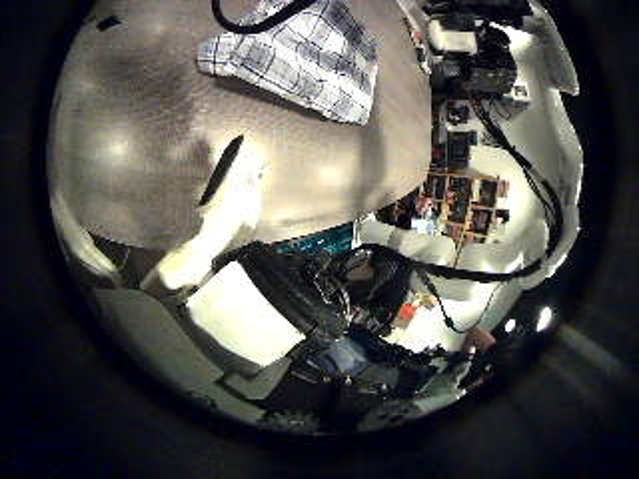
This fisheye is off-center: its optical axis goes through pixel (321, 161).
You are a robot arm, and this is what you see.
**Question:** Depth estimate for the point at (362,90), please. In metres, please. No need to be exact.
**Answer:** Maybe 0.23m.

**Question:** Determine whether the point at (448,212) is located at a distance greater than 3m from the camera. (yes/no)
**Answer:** No.

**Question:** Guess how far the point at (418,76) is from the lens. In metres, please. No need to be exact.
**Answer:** Looks like 0.65m.

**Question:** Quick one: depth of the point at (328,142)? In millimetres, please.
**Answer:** The point at (328,142) sits about 274mm away.

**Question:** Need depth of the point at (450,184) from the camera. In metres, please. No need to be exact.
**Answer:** Estimated at 1.82m.

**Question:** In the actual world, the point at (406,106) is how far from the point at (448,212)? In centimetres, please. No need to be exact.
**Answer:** Roughly 210cm in a straight line.

